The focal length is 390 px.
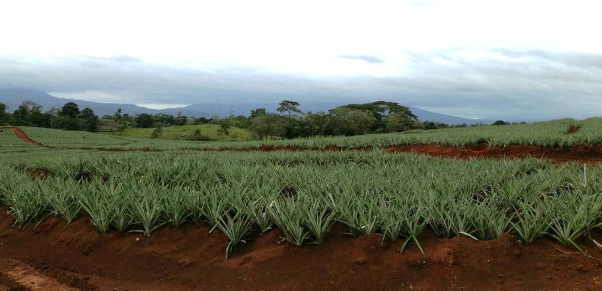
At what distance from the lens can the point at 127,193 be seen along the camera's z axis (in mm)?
4199

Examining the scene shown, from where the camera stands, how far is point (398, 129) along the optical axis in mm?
65375

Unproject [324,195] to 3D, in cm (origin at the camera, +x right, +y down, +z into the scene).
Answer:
(24, 53, 408)

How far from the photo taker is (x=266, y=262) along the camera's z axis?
3018 mm

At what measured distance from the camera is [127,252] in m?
3.45

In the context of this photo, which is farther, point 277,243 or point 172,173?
point 172,173

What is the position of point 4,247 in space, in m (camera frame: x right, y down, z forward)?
(-3.08, 1.06, 4.04)

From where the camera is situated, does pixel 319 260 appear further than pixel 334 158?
No

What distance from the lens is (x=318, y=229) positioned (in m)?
3.09

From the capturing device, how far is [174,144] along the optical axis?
125 feet

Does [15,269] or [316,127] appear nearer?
[15,269]

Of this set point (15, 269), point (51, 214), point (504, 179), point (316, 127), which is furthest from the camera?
point (316, 127)

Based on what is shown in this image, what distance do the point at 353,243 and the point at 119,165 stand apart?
505 centimetres

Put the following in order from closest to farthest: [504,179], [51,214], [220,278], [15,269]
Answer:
[220,278], [15,269], [51,214], [504,179]

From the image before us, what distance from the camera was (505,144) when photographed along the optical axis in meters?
12.8

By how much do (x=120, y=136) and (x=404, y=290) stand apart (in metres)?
73.4

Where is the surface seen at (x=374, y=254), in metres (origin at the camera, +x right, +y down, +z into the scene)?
(0.55, 0.82, 2.93)

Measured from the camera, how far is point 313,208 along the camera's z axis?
3287mm

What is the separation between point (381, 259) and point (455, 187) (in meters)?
1.70

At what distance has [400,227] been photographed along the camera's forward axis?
312 centimetres

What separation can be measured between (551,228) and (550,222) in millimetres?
128

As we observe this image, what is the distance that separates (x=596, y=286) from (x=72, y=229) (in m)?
4.44

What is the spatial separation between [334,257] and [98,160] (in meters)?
6.20
